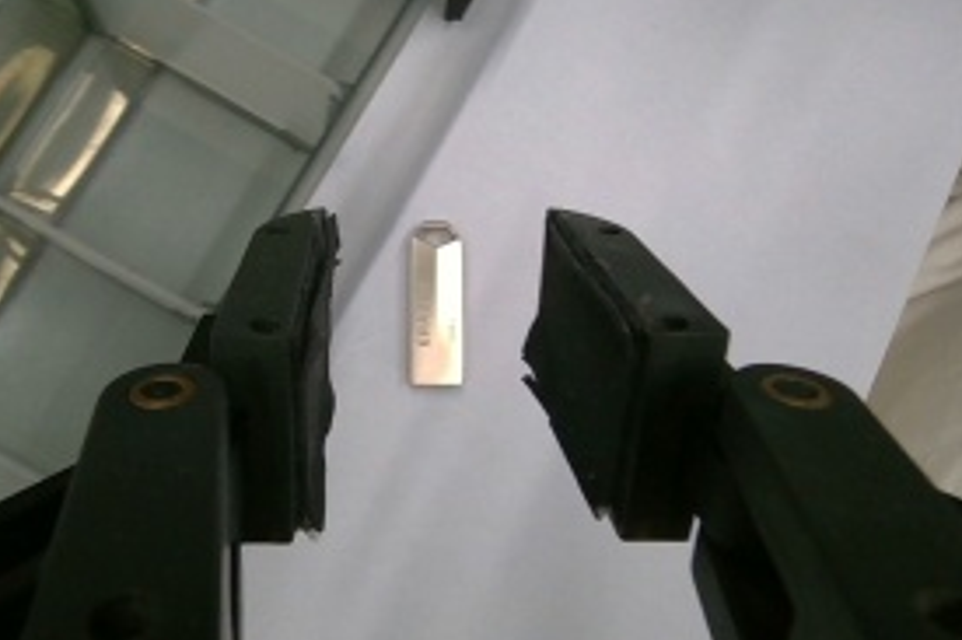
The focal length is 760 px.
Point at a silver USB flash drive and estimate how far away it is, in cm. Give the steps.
Pixel: (435, 278)
Endpoints: (437, 222), (437, 382)
Size in pixels = 382 - 222 = 160 px
True size ≈ 3.8 cm
Distance = focal length * true size / size in pixels = 760 * 3.8 / 160 = 18.1 cm
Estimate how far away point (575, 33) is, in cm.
19.8
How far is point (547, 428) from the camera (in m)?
0.182
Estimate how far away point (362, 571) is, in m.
0.172
